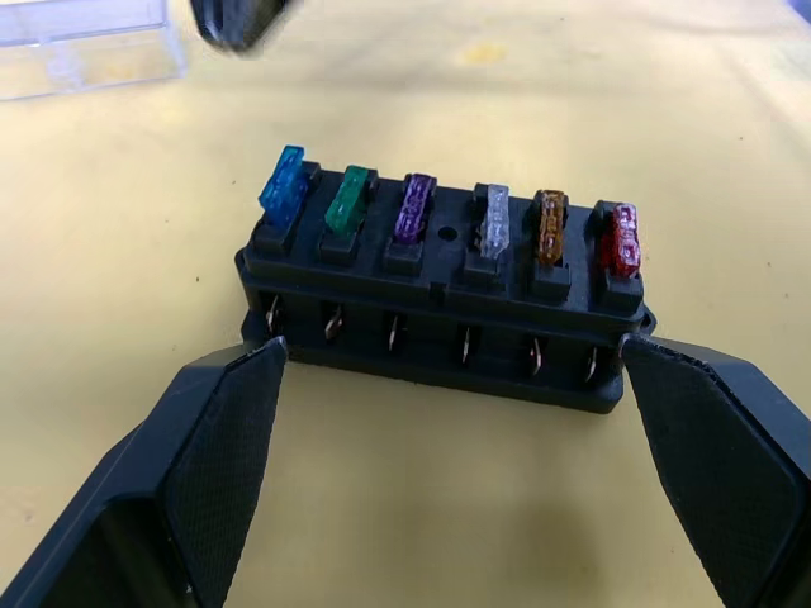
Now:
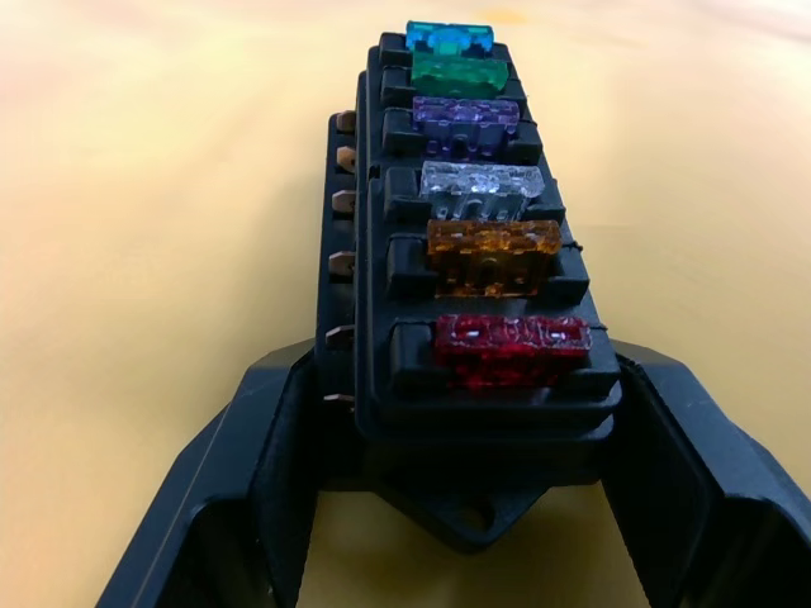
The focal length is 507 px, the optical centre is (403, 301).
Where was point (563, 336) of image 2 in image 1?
moved
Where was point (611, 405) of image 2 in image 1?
on the gripper
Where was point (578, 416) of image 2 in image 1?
on the gripper
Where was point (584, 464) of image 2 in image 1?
on the gripper
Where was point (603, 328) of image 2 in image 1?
on the gripper
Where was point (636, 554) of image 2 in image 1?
on the gripper
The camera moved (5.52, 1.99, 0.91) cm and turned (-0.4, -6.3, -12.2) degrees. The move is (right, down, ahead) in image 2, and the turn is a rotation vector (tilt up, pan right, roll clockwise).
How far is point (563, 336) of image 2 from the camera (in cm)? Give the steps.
Match in image 1: it moved, so can't triangulate
Estimated depth ≈ 6.6 cm
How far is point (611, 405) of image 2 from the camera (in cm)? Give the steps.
Match in image 1: it moves with the camera, so can't triangulate
Estimated depth ≈ 6.8 cm
